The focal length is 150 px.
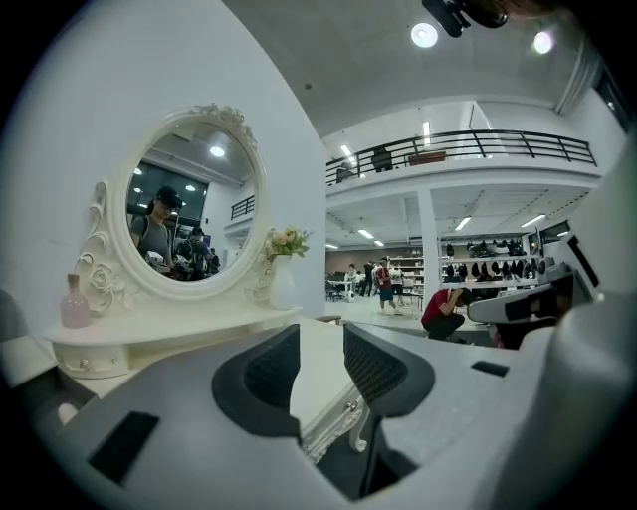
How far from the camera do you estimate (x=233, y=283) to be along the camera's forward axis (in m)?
0.457

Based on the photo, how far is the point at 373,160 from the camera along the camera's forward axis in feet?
9.507

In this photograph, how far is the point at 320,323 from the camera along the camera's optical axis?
62.6cm

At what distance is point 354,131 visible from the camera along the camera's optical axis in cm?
332.2

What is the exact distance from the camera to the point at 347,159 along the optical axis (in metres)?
3.338

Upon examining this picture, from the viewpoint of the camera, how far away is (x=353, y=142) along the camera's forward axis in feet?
11.733

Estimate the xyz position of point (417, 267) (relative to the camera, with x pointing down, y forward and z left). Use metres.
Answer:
(0.530, 4.351, -3.154)

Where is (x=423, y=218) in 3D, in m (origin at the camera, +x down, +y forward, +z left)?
(-0.538, 2.169, -1.709)

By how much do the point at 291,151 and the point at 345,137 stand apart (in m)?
3.862

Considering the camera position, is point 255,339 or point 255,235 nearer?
point 255,339

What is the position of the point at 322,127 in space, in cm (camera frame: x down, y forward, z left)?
(-324.9, 326.4, -7.4)

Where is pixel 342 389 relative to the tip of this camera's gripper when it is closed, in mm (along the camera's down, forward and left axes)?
(217, 118, -36)

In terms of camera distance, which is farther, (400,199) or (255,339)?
(400,199)

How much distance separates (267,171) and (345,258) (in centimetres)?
487.4

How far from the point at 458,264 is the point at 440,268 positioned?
2.414 ft

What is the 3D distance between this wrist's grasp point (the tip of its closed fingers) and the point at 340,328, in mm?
530

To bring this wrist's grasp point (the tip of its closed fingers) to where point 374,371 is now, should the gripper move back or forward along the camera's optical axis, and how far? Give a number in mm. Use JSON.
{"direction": "back", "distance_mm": 44}

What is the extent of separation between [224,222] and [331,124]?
164.54 inches

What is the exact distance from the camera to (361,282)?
4882mm

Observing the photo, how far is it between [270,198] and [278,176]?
13.4cm

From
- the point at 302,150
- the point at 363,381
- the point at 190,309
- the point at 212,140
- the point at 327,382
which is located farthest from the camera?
the point at 302,150

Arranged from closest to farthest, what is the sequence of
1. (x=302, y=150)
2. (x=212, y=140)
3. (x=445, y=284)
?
(x=212, y=140), (x=302, y=150), (x=445, y=284)

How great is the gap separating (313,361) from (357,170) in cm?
353.3

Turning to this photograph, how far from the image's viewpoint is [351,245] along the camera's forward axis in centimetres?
517.5

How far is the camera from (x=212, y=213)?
436mm

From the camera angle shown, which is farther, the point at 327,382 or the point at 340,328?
the point at 340,328

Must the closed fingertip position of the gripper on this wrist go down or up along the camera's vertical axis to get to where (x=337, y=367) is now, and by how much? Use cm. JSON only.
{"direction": "down", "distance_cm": 22.8}
